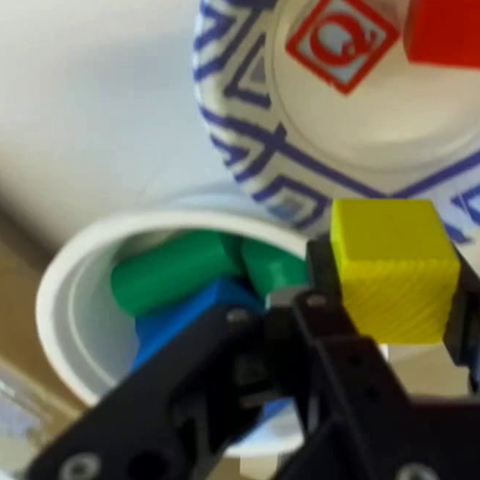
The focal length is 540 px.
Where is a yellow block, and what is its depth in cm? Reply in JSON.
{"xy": [397, 299], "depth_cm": 14.6}
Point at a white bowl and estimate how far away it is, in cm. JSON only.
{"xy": [89, 325], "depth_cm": 23.9}
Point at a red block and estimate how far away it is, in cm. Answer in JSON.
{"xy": [459, 16], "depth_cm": 18.7}
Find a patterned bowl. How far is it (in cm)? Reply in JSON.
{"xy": [401, 126], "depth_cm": 23.1}
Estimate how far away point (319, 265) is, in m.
0.148
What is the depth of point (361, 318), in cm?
14.9
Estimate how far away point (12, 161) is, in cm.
26.0
